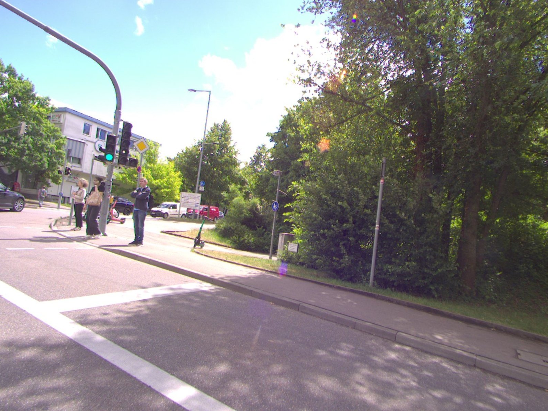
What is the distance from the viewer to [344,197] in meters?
8.90

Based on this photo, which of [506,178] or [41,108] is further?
[41,108]

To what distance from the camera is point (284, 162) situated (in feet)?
85.8

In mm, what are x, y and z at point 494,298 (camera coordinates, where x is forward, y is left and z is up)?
(8365, -5652, -2293)

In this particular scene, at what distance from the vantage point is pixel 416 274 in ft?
26.0

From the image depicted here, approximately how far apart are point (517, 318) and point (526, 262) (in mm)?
4347

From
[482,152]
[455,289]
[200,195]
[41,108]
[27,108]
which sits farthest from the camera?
[41,108]

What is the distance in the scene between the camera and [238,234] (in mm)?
20576

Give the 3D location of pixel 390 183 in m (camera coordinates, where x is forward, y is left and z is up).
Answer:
(8.73, -3.07, 0.56)

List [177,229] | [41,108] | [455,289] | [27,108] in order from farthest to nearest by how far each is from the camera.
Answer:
[41,108] → [27,108] → [177,229] → [455,289]

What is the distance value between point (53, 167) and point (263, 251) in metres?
25.5

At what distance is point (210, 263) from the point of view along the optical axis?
8.73m

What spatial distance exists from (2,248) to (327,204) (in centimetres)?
756

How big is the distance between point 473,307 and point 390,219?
269 cm

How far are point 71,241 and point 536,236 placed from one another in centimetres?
1463

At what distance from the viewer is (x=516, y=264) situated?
10366mm

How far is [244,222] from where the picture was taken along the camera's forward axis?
22.2 metres

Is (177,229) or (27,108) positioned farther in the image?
(27,108)

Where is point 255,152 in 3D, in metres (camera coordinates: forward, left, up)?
(37.55, 2.01, 5.57)

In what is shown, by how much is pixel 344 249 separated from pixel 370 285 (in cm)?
104

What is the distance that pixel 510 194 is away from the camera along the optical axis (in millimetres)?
8780

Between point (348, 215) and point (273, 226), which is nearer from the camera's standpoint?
point (348, 215)

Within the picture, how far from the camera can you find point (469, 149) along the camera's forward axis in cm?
710
